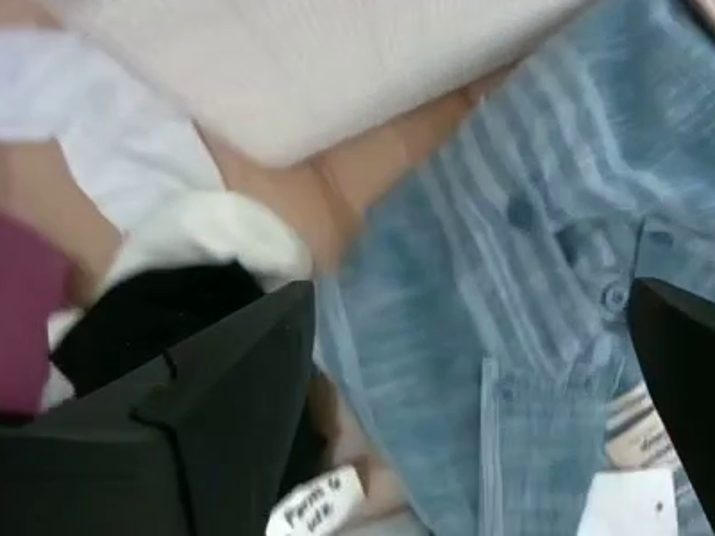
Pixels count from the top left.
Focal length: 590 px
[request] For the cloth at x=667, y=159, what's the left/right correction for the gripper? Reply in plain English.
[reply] Approximately 103 millimeters to the right.
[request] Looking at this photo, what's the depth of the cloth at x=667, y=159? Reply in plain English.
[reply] I'd estimate 285 millimeters.
